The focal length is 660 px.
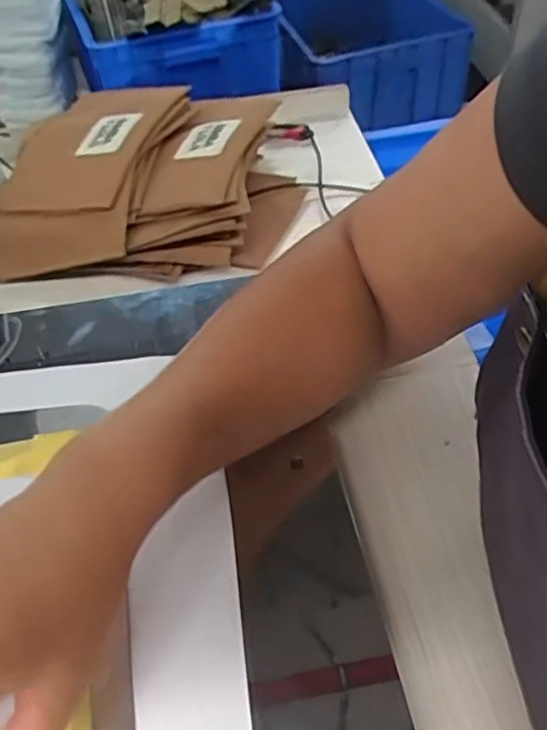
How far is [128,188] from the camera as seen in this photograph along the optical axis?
51.9 cm

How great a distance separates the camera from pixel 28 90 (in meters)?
1.38

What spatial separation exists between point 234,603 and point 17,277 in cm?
32.5

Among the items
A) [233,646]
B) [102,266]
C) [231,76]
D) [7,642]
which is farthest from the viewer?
[231,76]

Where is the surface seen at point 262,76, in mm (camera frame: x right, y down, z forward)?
(-21, -565, 1419)

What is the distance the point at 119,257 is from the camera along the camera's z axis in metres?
0.50

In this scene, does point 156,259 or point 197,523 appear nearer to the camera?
point 197,523

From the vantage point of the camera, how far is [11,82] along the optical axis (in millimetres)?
1356

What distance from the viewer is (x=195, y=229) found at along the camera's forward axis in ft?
1.66

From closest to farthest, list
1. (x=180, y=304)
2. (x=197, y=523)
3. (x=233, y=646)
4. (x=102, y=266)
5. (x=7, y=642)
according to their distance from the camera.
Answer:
1. (x=7, y=642)
2. (x=233, y=646)
3. (x=197, y=523)
4. (x=180, y=304)
5. (x=102, y=266)

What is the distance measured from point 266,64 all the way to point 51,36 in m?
0.41

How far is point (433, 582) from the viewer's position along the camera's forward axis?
31.2cm

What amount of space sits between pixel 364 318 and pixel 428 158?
0.08 m

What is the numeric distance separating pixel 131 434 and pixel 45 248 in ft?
0.90

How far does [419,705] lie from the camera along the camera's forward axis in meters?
0.28

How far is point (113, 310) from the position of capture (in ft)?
1.51

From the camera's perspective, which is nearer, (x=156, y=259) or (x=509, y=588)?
(x=509, y=588)

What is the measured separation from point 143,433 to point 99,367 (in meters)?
0.15

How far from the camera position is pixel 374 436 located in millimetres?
403

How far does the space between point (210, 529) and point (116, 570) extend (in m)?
0.08

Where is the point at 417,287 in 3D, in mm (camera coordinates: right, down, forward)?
(72, -37, 336)

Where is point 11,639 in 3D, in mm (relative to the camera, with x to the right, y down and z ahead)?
(-90, 95, 217)

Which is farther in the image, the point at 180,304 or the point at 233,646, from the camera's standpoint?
the point at 180,304
